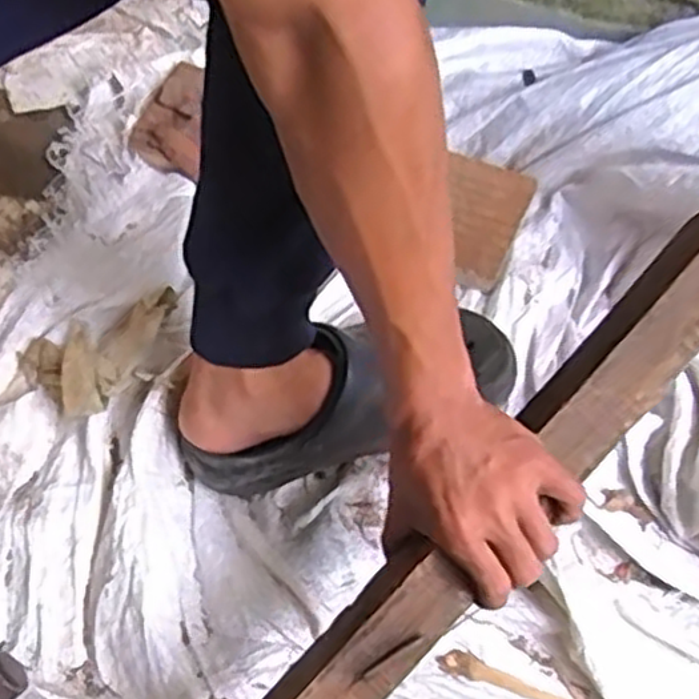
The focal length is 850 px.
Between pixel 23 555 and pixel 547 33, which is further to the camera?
pixel 547 33

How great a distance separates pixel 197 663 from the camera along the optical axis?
0.63 meters

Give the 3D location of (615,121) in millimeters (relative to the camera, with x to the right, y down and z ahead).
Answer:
(219, -185, 794)

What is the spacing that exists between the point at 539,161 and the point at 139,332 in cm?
39.9

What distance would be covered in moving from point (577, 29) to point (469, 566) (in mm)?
574

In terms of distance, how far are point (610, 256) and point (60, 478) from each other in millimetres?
520

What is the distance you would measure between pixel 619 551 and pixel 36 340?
1.711ft

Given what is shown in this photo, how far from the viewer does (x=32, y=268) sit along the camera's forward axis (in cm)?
78.2

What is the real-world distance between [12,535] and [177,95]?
456mm

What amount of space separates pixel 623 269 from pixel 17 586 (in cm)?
58.6

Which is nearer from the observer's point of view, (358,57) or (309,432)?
(358,57)

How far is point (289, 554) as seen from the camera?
0.68 meters

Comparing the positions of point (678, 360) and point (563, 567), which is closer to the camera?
point (678, 360)

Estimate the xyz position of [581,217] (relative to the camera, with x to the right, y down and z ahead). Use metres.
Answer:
(0.206, -0.114, 0.840)

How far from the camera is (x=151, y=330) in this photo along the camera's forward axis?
73.7 centimetres

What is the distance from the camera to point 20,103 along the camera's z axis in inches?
34.43

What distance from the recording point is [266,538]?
0.69 metres

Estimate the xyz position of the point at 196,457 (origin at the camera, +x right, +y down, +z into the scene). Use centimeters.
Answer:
(-12.6, 8.9, 68.7)

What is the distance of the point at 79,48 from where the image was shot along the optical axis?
919 millimetres

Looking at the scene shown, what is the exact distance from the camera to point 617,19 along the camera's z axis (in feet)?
2.86

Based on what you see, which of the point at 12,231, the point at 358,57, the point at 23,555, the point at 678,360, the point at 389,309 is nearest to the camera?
the point at 358,57

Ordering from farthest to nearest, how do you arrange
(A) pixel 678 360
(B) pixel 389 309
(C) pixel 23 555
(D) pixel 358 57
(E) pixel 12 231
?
(E) pixel 12 231 > (C) pixel 23 555 > (A) pixel 678 360 > (B) pixel 389 309 > (D) pixel 358 57

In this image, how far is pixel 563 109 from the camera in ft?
2.67
